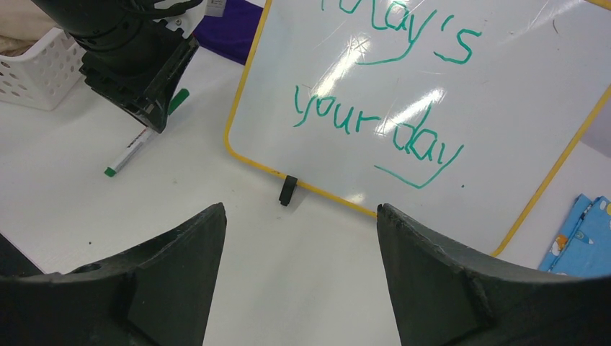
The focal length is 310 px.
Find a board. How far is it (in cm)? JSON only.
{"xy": [421, 104], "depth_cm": 32.3}
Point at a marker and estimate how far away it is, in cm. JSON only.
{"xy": [147, 135], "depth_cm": 37.7}
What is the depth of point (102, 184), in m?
0.341
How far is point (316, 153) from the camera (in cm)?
35.1
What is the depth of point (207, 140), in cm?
40.3
